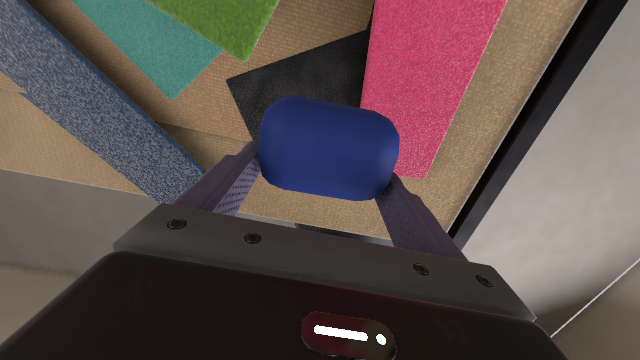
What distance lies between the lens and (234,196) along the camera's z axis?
12.0 cm

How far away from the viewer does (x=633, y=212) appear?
1417 millimetres

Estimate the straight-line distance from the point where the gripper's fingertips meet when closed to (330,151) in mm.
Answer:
51

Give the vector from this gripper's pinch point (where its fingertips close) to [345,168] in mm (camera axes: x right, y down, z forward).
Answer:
(14, 1, -45)

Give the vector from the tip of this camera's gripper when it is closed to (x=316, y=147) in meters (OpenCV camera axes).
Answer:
(-0.003, -0.011, -0.051)

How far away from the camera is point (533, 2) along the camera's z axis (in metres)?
0.343

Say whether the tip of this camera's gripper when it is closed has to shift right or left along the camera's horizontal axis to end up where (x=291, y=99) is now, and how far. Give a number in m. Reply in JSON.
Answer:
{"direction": "left", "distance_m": 0.018}

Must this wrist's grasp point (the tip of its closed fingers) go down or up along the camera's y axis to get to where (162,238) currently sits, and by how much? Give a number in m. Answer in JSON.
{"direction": "down", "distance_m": 0.022}

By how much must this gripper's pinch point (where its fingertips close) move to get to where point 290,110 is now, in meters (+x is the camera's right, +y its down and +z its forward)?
(-0.018, -0.031, -0.052)

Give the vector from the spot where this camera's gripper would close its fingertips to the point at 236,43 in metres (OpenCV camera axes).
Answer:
(-0.089, -0.136, 0.067)

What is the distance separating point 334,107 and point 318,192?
2.10 inches

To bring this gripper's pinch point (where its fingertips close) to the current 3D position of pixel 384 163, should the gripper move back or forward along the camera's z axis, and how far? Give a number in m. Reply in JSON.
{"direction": "back", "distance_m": 0.044}

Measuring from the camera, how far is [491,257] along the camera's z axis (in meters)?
1.578

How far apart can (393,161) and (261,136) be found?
8.1cm

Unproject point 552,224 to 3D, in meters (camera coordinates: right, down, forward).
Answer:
(1.413, 0.270, 1.455)

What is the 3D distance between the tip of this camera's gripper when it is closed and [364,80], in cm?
22.2

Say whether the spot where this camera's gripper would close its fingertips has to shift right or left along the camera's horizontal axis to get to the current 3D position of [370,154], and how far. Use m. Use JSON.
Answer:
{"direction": "right", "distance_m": 0.028}

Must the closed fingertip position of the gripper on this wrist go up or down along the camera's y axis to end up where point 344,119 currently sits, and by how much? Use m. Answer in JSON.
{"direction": "up", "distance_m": 0.027}

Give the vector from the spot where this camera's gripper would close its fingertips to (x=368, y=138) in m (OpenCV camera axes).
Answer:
(0.026, -0.016, -0.051)

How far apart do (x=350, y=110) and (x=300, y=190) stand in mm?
59
